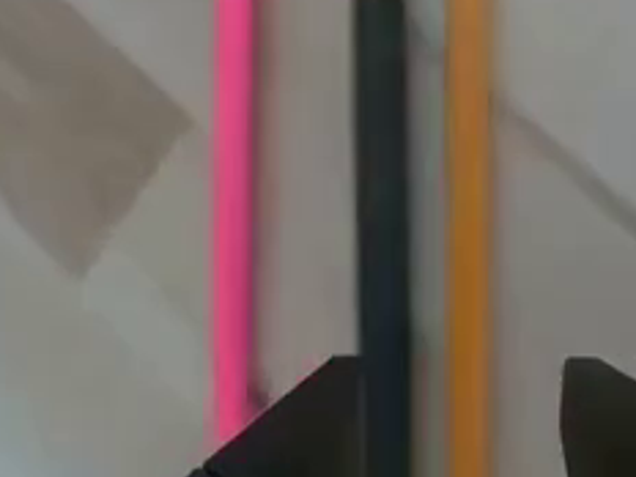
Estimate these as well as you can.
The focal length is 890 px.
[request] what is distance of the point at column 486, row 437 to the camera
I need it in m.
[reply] It's roughly 0.164 m from the lens.
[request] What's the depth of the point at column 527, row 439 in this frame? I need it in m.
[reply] The depth is 0.161 m.
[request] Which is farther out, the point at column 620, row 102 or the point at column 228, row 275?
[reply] The point at column 228, row 275.
